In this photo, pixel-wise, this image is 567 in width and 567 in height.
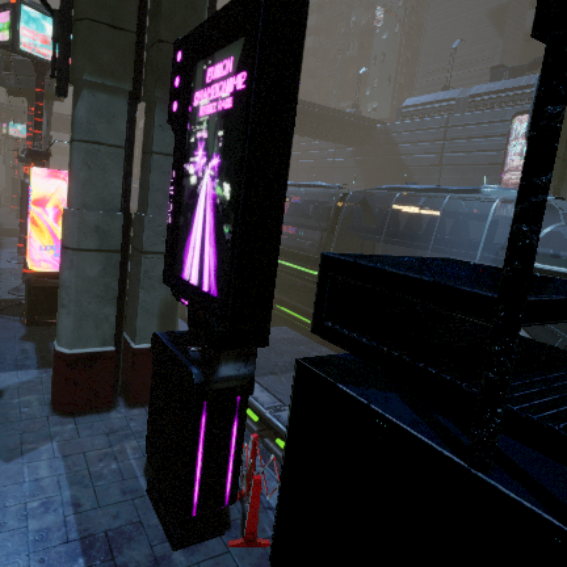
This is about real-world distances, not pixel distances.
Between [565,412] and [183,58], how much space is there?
5242mm

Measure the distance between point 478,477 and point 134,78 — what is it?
771 cm

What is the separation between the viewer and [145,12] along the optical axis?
6.78m

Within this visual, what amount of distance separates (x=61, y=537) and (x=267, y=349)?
10.6 m

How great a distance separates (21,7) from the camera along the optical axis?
11.4 metres

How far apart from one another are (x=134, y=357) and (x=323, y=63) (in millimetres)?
62423

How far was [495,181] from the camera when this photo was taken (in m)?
29.4

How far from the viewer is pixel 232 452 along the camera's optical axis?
194 inches

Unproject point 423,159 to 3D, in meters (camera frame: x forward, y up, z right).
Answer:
(33.54, 9.83, 10.66)

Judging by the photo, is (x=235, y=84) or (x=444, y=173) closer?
(x=235, y=84)

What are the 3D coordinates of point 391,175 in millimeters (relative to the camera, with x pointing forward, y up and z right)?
(36285, 9342, 8933)

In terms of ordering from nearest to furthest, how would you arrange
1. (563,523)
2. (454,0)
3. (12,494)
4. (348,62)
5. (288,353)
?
(563,523) → (12,494) → (288,353) → (454,0) → (348,62)

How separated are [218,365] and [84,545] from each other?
2.77 metres

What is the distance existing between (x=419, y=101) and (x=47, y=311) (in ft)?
108

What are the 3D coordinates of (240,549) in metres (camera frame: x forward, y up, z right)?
(5.21, -3.15, -0.55)

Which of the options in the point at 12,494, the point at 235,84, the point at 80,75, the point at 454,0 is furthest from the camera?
the point at 454,0

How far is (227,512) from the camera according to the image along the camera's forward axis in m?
5.74

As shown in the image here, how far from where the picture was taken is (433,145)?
107ft

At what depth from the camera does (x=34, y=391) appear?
25.7ft

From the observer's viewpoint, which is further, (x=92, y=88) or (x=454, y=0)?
(x=454, y=0)

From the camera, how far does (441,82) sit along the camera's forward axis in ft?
146

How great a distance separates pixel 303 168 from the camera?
45.9 m

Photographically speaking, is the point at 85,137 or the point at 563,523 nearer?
the point at 563,523
